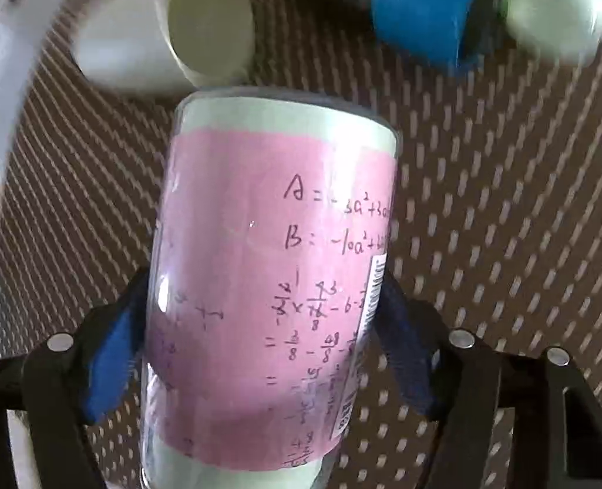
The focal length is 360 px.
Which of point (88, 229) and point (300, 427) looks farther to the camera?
point (88, 229)

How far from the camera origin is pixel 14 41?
2.676ft

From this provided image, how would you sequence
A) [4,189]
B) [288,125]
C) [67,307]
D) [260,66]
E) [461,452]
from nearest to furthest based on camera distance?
[461,452], [288,125], [260,66], [67,307], [4,189]

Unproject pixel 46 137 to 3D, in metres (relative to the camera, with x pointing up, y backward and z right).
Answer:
(0.100, -0.294, -0.261)

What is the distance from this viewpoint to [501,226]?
16.1 centimetres

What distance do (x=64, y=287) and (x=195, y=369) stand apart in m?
0.233

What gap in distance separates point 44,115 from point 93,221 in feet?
0.572

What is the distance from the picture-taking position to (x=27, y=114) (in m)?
0.321

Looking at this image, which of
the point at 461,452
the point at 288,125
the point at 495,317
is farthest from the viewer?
the point at 495,317

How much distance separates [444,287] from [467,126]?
3.33 inches

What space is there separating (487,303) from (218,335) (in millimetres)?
134

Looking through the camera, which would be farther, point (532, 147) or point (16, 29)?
point (16, 29)

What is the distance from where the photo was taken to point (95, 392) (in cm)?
6.9

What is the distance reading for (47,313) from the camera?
0.252 meters

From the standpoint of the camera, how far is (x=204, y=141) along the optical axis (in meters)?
0.079

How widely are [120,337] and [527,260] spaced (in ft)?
0.568

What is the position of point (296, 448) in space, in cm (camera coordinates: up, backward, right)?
(-5.7, -8.8, 0.0)

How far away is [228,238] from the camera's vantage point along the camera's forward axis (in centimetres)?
7.9

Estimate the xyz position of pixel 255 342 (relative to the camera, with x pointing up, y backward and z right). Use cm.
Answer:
(-2.3, -8.1, -1.0)

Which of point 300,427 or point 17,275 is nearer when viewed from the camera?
point 300,427

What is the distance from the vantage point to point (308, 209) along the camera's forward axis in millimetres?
79

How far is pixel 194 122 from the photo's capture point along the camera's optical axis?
0.262 feet
